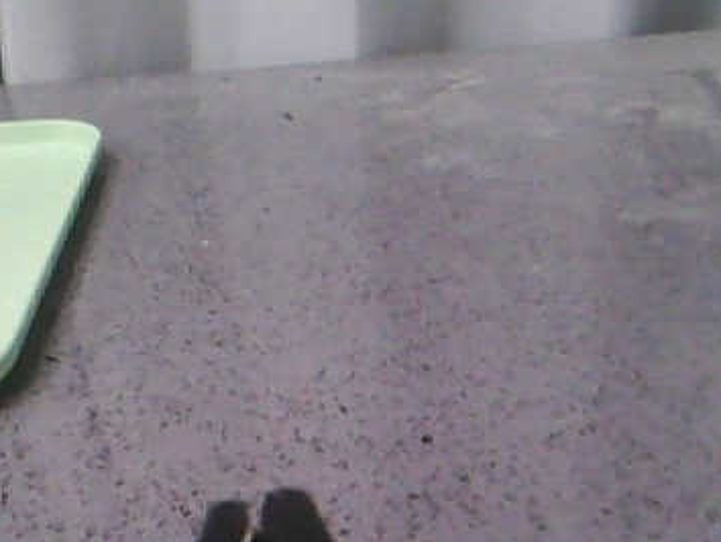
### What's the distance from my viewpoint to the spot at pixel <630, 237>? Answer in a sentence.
The range from the camera to the spot at pixel <630, 237> is 38.8 cm.

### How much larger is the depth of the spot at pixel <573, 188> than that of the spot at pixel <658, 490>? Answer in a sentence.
From the camera, the spot at pixel <573, 188> is more distant than the spot at pixel <658, 490> by 18.1 cm.

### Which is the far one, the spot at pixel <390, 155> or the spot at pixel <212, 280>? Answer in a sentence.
Of the spot at pixel <390, 155> and the spot at pixel <212, 280>, the one sitting further away is the spot at pixel <390, 155>.

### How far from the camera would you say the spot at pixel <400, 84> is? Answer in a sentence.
The camera sees the spot at pixel <400, 84> at a depth of 58.8 cm.

